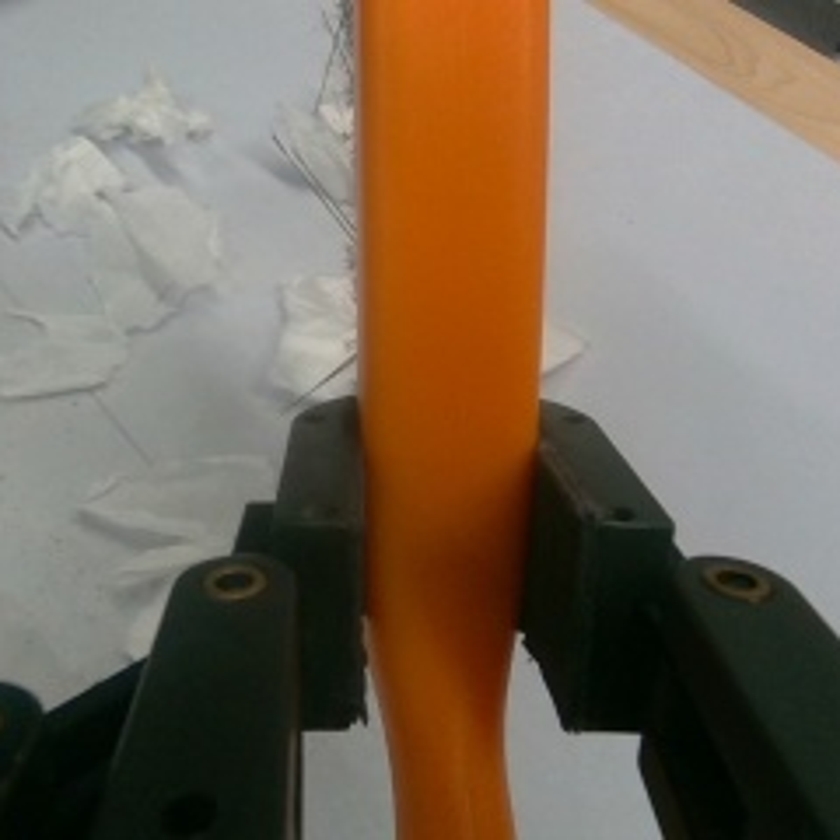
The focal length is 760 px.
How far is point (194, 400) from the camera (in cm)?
24.2
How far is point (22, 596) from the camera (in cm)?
20.8
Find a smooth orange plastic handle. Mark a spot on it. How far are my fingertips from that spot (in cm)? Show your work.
Where the fingertips would meet: pixel (430, 463), depth ≈ 11.2 cm
Smooth orange plastic handle: pixel (449, 106), depth ≈ 8.3 cm
Forward = object depth − fingertip depth = 8.3 − 11.2 = -2.9 cm
Right of the fingertips ≈ 0.0 cm
Down from the fingertips ≈ -4.1 cm
Total distance = √(forward² + right² + down²) = √((-2.9)² + 0.0² + (-4.1)²) = 5.0 cm
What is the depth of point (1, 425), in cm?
23.4
